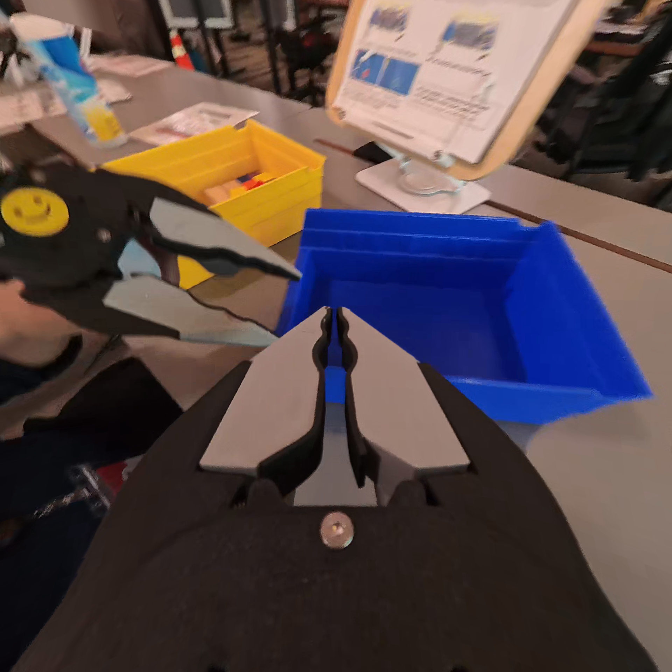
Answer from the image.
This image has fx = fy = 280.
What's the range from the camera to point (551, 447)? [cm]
I'd estimate 27.5 cm.

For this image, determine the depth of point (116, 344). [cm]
That's 128.2 cm.

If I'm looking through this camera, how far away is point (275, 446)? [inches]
Roughly 2.7 in from the viewpoint.

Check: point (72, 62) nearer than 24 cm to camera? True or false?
false

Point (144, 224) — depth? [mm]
The depth is 172 mm.

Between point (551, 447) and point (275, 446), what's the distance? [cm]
About 31.6 cm, straight-line.

